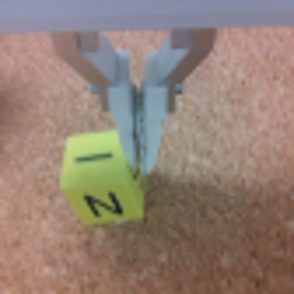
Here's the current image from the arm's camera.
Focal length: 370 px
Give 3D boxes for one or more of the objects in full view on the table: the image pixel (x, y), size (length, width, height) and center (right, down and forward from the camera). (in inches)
yellow letter cube: [96, 180], [1.4, 1.3, 1.5], [-0.8, 0.7, 7.6] in

